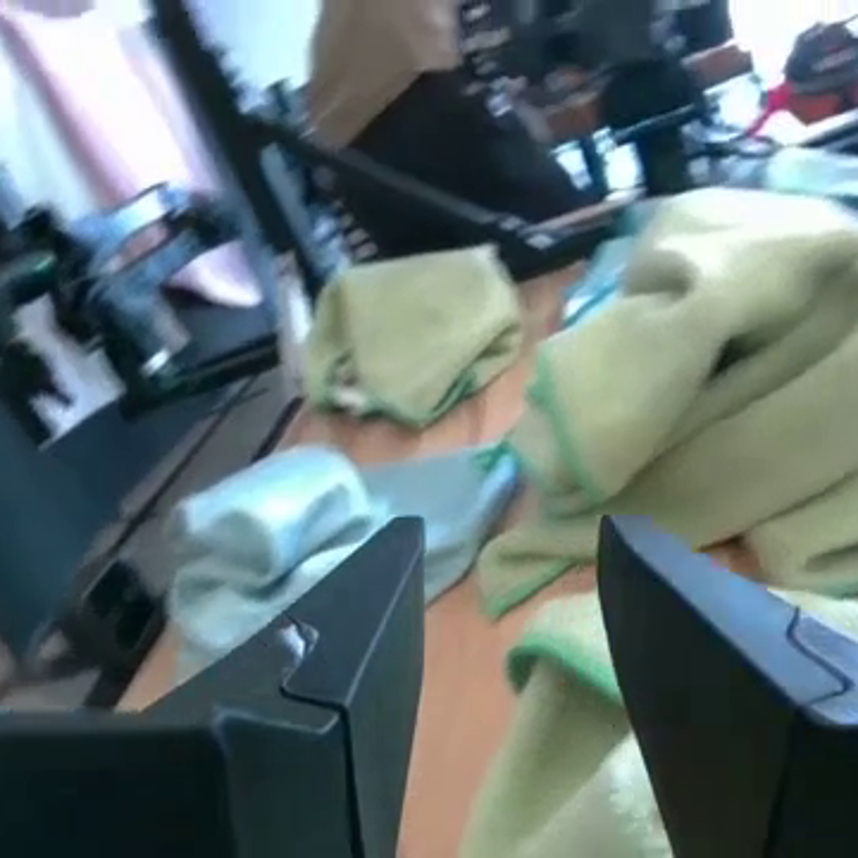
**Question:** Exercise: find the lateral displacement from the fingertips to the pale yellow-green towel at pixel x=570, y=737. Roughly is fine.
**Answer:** Right by 0.02 m

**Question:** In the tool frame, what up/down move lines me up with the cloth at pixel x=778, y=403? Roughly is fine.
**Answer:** Down by 0.04 m

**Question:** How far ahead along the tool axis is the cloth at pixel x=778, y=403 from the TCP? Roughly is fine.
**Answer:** 0.18 m

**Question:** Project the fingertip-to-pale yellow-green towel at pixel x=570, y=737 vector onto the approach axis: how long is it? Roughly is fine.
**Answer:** 0.07 m

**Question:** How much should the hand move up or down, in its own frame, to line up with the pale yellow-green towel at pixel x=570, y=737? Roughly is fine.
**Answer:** Down by 0.09 m

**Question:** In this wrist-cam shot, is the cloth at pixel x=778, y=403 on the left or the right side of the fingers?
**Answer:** Right

